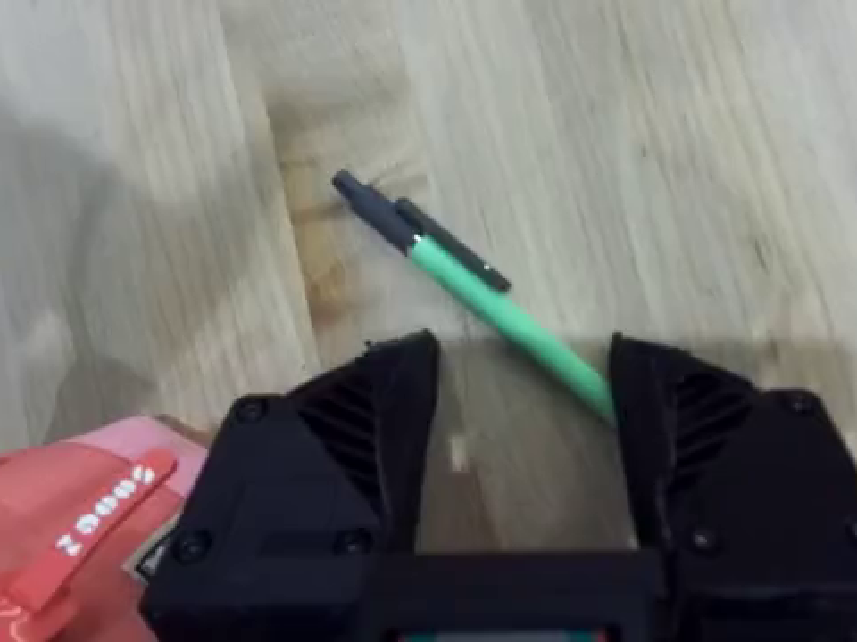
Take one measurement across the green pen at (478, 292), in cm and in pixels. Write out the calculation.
Physical span ≈ 1.4 cm
Opposite edges: (469, 305), (497, 271)
Span in the image = √((497 - 469)² + (305 - 271)²) = 44 px
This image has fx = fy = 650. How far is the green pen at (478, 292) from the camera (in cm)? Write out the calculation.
Depth = focal length × physical span / span in the image = 650 × 1.4 / 44 = 20.7 cm
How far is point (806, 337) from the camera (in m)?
0.211
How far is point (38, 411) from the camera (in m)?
0.202
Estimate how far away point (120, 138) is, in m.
0.208
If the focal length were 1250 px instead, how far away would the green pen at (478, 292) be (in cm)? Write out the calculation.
Depth = focal length × physical span / span in the image = 1250 × 1.4 / 44 = 39.8 cm
